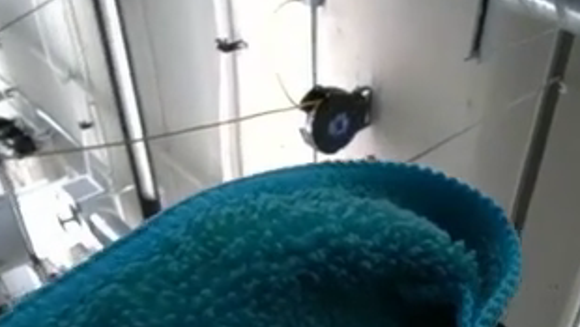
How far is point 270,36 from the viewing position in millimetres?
2727

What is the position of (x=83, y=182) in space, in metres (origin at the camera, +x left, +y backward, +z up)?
(1.374, -4.467, -0.146)

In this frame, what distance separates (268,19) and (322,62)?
314 mm

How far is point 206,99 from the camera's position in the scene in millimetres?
3278

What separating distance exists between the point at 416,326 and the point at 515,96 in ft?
6.61

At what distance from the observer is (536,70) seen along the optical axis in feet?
6.14

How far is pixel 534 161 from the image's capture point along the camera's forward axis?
6.604 feet

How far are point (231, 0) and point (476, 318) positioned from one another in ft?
9.25

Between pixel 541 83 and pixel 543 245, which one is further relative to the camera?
pixel 543 245

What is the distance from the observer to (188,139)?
359.7 cm

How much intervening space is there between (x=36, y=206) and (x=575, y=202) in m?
3.89

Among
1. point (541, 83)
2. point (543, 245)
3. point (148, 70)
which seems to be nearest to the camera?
point (541, 83)

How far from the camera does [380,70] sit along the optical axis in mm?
2352

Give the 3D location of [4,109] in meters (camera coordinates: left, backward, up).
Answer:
(2.089, -5.079, 0.379)

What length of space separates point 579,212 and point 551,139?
0.28 m

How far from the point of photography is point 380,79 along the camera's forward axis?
7.789 ft

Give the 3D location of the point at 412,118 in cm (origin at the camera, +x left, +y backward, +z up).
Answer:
(-47.4, -232.8, 17.3)

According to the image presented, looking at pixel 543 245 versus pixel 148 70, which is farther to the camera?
pixel 148 70

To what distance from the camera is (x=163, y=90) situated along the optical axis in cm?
356.2

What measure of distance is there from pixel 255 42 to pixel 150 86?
3.372ft

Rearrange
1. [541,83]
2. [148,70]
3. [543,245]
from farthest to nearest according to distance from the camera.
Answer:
[148,70] → [543,245] → [541,83]

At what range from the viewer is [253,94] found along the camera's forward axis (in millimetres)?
2979
